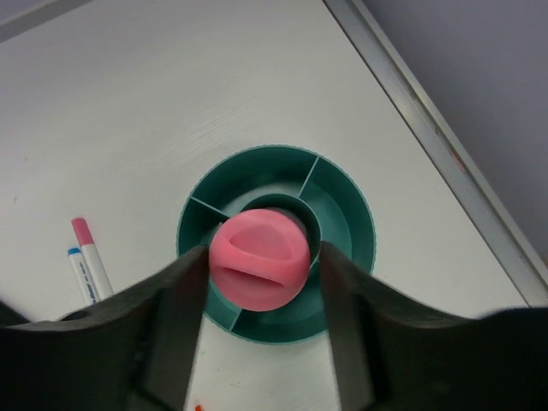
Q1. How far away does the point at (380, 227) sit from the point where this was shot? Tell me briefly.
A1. Close to 345mm.

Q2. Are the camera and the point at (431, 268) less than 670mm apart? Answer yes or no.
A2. Yes.

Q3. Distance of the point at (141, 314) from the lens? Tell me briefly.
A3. 79mm, roughly.

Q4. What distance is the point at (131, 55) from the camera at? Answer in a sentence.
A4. I'd estimate 382mm.

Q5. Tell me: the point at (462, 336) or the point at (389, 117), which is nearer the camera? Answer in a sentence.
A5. That's the point at (462, 336).

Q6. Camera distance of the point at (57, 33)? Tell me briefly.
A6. Maybe 387mm.

